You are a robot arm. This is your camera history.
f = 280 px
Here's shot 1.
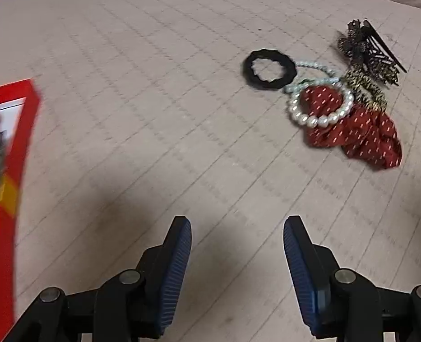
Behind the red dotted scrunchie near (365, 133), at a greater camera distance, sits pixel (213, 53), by 8.2 cm.
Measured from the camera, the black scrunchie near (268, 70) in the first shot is 27.0 cm away.
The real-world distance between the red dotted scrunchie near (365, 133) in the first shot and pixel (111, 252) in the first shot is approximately 21.8 cm.
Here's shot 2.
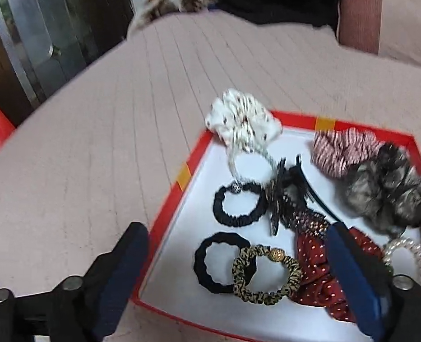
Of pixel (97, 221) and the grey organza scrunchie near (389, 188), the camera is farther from pixel (97, 221).
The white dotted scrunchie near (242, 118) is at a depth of 31.8 cm.
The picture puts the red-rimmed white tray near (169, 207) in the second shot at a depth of 26.8 cm.
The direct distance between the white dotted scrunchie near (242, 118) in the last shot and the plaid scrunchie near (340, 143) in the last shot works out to 11.7 cm.
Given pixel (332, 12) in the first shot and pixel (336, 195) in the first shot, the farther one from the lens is pixel (332, 12) in the first shot.
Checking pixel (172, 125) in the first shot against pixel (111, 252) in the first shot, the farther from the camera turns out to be pixel (172, 125) in the first shot.
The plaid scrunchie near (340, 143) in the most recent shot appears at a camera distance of 28.7 cm.
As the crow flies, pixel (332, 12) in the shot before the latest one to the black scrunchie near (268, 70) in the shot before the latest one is 18.8 cm.
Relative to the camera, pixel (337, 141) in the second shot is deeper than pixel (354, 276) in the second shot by 21.0 cm.
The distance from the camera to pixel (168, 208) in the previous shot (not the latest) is 20.2 cm.
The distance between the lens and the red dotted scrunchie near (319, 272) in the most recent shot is 19.4 cm.
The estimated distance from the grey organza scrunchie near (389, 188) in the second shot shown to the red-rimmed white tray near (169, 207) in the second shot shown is 21.0 cm.
